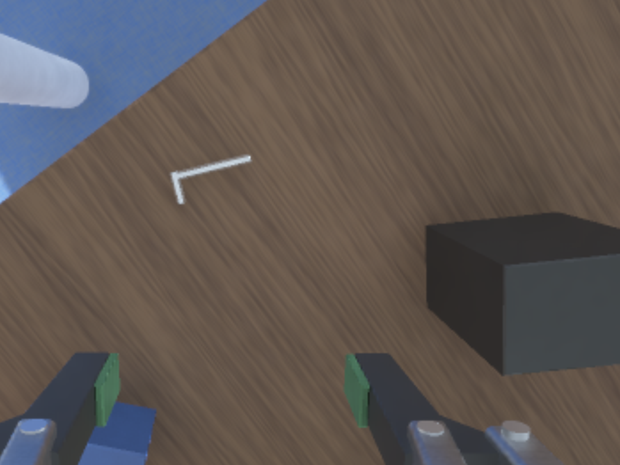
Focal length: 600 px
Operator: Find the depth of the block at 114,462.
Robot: about 26.4 centimeters
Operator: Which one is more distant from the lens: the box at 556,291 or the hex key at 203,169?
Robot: the hex key
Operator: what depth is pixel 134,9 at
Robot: about 113.3 centimeters
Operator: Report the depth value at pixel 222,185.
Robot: about 29.6 centimeters
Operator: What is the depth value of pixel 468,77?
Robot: about 30.4 centimeters
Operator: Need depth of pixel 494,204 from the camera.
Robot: about 31.8 centimeters
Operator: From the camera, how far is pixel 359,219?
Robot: about 30.9 centimeters
